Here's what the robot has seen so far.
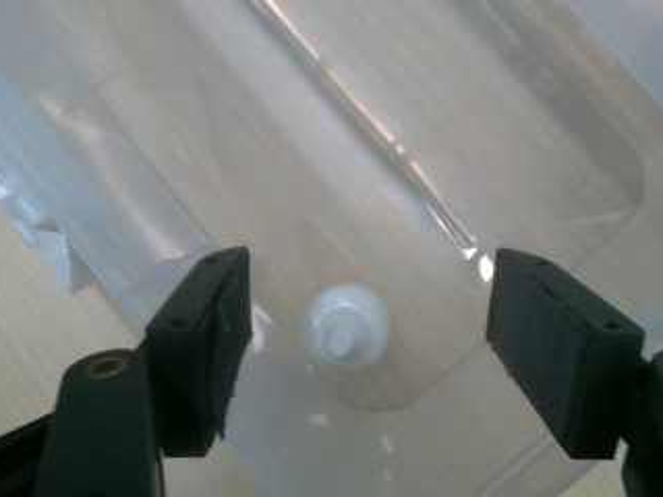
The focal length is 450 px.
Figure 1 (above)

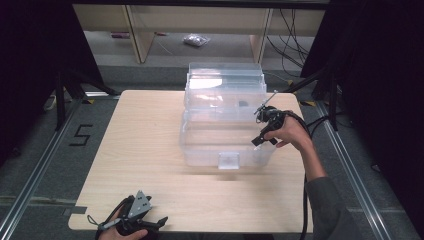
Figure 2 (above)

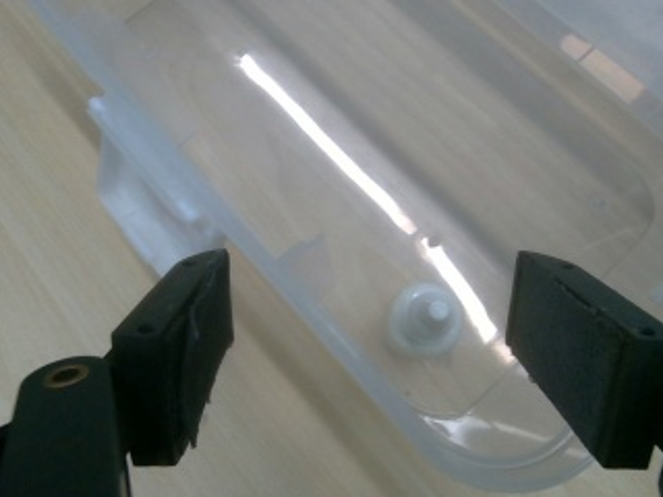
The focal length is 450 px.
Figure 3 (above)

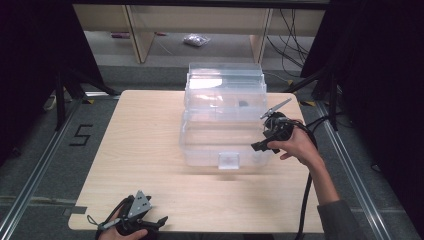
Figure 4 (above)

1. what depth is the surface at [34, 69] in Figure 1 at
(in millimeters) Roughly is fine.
Approx. 223 mm.
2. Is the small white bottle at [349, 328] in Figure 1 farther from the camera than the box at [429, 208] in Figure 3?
No.
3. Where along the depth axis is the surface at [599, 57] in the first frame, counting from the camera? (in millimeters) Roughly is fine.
Approx. 207 mm.
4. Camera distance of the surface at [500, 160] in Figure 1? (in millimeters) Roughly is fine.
Approx. 208 mm.
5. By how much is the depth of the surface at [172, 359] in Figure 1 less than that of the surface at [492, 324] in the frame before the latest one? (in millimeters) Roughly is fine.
161 mm.
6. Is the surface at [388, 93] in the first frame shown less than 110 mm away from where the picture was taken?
No.
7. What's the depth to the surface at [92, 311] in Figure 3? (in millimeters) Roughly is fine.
Approx. 244 mm.
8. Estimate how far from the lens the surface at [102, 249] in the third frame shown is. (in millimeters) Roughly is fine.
Approx. 252 mm.
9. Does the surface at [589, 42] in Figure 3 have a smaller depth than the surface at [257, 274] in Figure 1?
No.
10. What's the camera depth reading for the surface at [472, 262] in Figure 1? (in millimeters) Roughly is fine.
Approx. 207 mm.
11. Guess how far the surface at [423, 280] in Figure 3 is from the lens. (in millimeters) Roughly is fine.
Approx. 238 mm.
